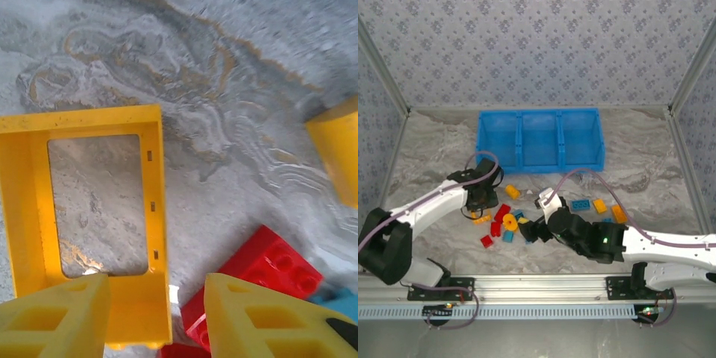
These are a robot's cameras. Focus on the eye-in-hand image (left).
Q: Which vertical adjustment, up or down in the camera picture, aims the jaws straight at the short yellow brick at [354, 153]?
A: Up
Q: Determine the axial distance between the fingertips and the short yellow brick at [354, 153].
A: 48mm
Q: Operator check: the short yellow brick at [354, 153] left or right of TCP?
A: Right
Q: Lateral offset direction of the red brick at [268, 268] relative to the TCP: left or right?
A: Right
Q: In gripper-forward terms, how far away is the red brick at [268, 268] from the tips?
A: 34mm
